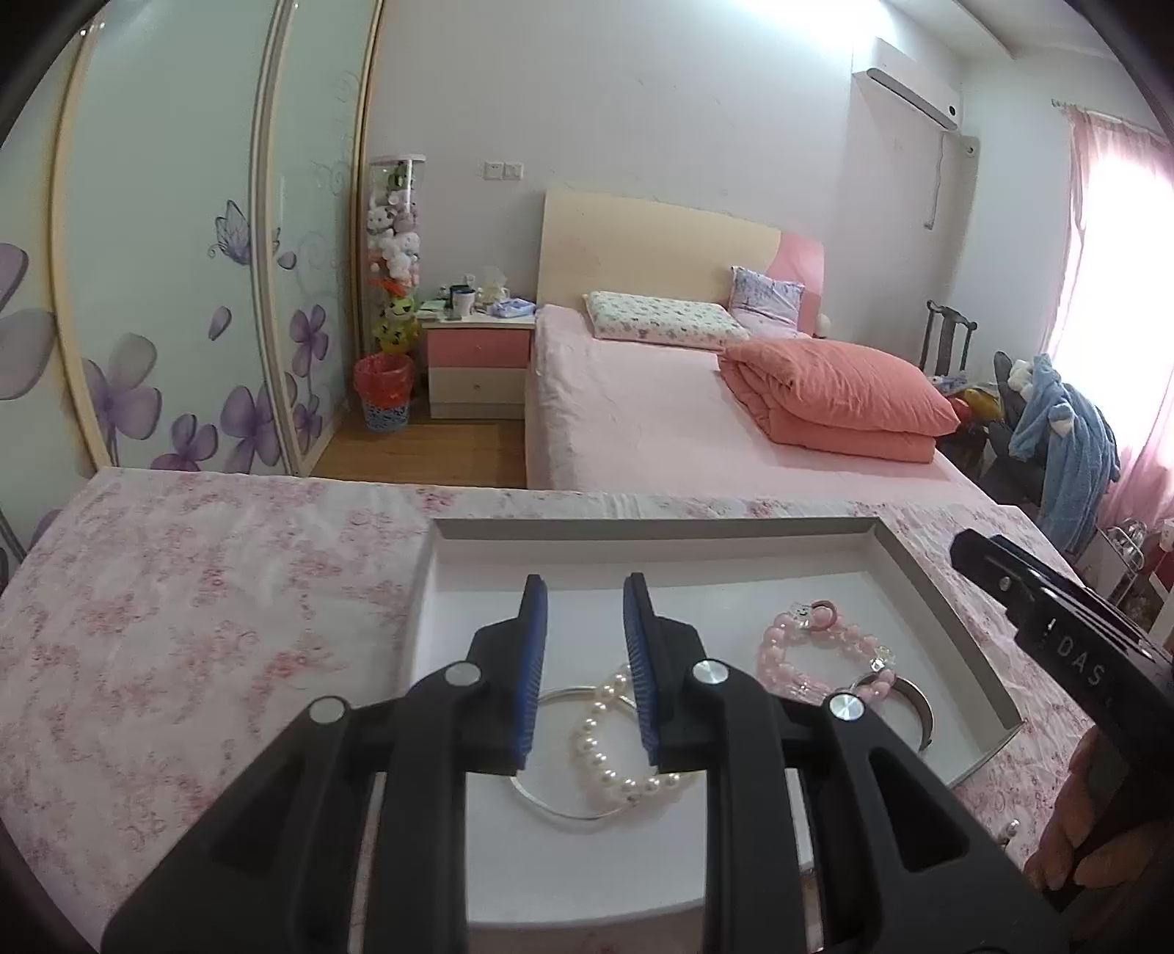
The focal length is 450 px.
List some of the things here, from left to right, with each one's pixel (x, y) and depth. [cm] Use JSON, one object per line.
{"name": "red trash bin", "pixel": [383, 381], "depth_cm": 168.4}
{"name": "pink white nightstand", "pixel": [478, 365], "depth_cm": 182.3}
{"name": "pink bed", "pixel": [610, 416], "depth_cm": 116.1}
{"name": "white floral pillow", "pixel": [708, 326], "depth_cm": 173.5}
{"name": "white shallow box", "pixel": [728, 580], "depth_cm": 27.7}
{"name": "folded pink quilt", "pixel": [757, 391], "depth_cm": 128.0}
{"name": "white floral pillow", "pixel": [778, 301], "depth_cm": 195.6}
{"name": "pink bead bracelet", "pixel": [819, 622], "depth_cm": 23.9}
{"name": "silver bangle", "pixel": [901, 685], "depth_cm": 20.0}

